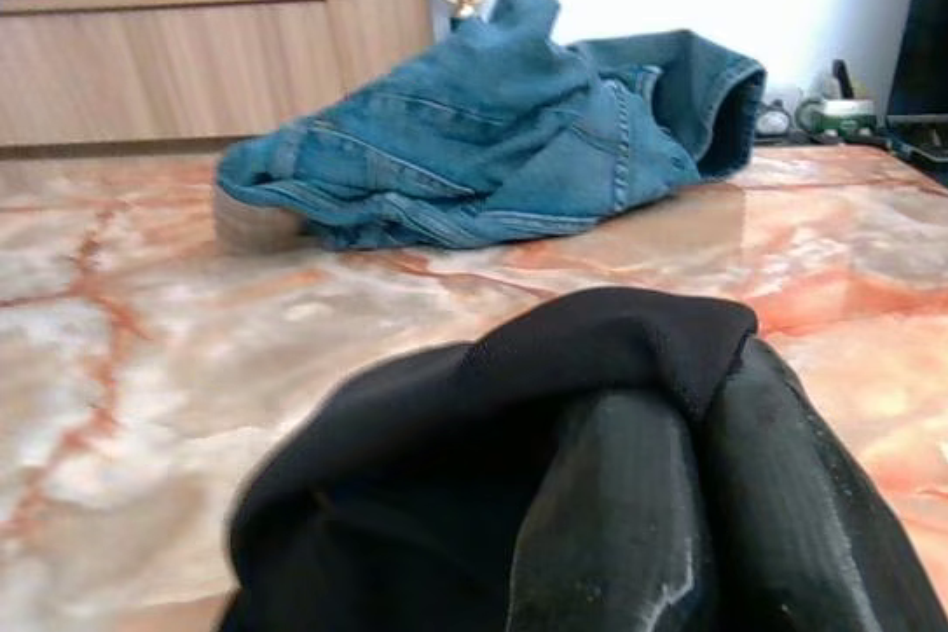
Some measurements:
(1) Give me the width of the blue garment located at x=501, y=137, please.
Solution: It measures about 140 millimeters.
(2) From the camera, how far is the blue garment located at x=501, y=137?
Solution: 488 millimeters.
